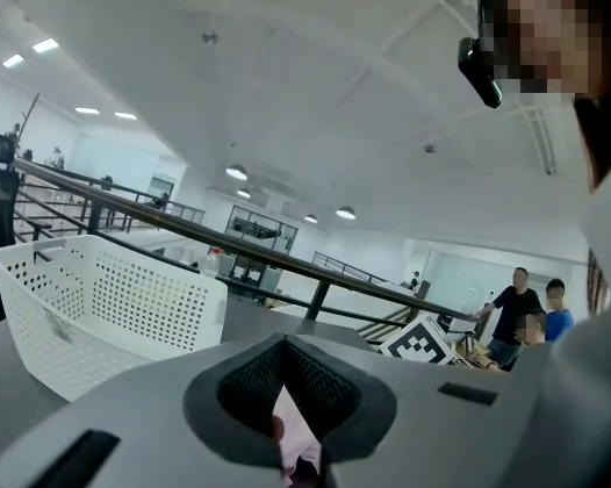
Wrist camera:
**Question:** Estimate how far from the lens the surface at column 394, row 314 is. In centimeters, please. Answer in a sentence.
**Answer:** The camera sees the surface at column 394, row 314 at a depth of 316.5 centimeters.

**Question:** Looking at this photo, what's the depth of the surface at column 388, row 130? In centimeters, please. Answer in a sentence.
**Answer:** The surface at column 388, row 130 has a depth from the camera of 286.9 centimeters.

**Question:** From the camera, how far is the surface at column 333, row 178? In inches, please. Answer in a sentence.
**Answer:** The distance between the lens and the surface at column 333, row 178 is 198.1 inches.

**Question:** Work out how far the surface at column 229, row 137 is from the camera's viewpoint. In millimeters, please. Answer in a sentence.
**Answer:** From where the picture was taken, the surface at column 229, row 137 is about 4187 millimeters away.

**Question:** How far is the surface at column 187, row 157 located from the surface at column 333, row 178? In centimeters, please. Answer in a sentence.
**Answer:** Measured point to point, the surface at column 187, row 157 and the surface at column 333, row 178 are 406.9 centimeters apart.

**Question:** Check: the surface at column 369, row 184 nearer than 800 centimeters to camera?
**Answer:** Yes.

